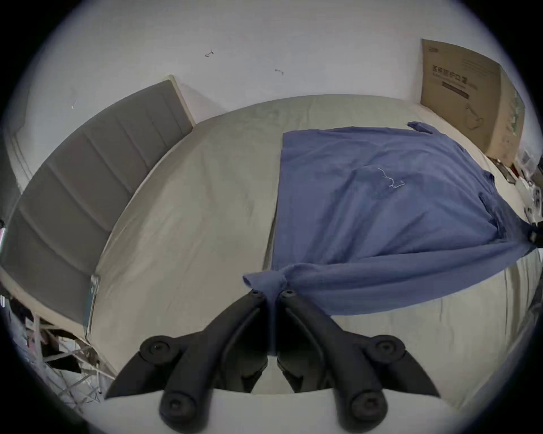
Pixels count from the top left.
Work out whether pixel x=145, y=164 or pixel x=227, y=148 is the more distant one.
Pixel x=145, y=164.
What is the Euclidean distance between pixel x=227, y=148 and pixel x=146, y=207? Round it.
28cm.
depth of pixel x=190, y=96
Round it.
70cm.
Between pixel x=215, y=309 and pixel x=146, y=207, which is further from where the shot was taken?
Pixel x=146, y=207.
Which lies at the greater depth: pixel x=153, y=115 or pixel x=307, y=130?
Pixel x=153, y=115.
